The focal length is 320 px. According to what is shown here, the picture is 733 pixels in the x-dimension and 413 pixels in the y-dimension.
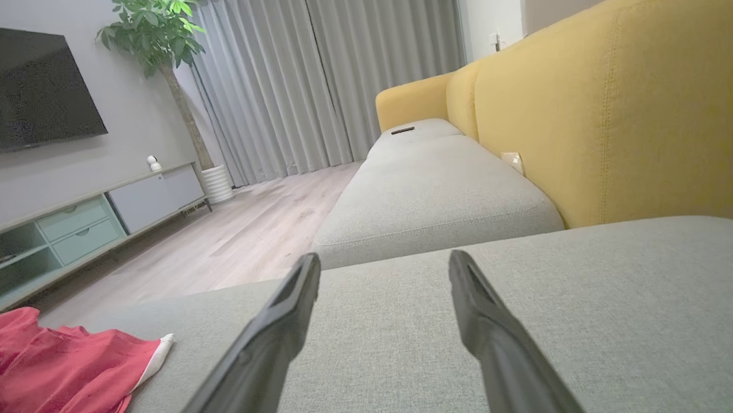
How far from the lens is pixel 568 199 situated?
2.066 feet

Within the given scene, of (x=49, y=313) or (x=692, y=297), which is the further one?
(x=49, y=313)

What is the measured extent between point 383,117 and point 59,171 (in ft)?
7.983

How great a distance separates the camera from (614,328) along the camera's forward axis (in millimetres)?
244

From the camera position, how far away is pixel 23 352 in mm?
302

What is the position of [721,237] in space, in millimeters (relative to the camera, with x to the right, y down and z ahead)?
(410, 34, 334)

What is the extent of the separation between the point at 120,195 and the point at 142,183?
220mm

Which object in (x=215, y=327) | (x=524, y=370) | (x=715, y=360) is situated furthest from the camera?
(x=215, y=327)

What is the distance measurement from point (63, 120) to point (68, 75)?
358 millimetres

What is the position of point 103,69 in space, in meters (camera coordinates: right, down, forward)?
(-2.164, -1.123, 2.748)

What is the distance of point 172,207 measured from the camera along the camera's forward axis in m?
2.659

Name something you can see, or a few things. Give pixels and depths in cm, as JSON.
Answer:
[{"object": "TV cabinet", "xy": [61, 230], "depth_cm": 183.2}, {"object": "garment", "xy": [54, 379], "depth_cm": 29.5}]

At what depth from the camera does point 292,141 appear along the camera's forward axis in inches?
155.01

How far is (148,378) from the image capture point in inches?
13.20

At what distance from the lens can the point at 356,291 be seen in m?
0.399

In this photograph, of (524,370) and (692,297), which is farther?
(692,297)

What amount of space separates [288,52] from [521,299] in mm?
3902

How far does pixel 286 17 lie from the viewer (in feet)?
11.633
